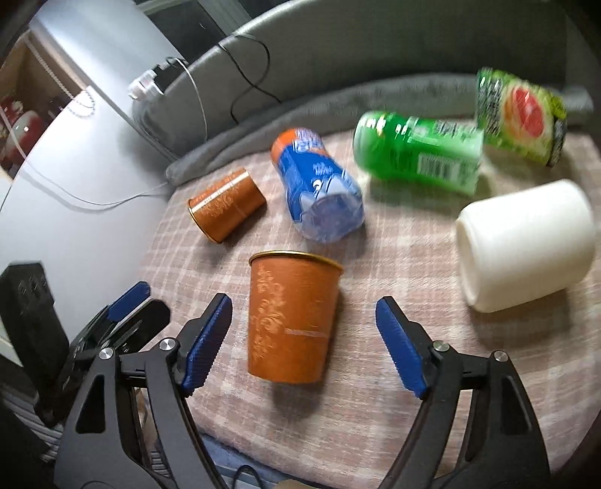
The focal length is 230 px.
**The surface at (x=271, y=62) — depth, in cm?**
Close to 26.2 cm.

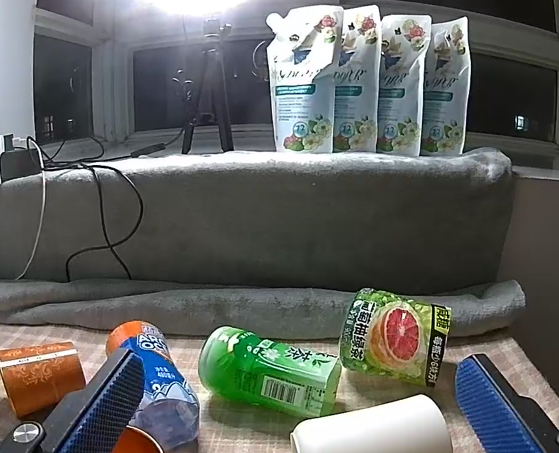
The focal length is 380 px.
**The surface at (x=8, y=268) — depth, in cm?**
Close to 47.8 cm.

